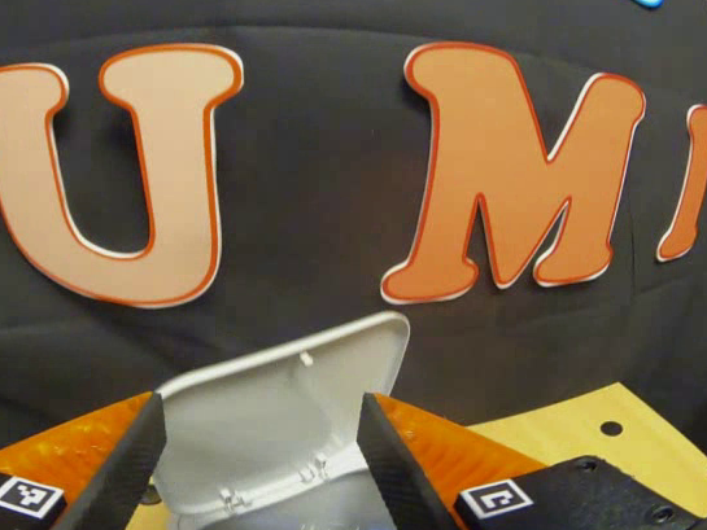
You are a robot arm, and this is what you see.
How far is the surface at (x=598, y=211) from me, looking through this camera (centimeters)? 52.1
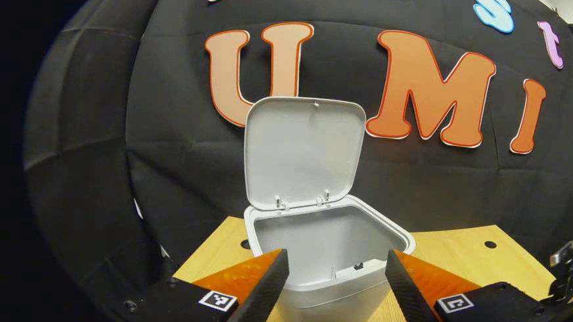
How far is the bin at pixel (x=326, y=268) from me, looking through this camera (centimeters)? 48.0
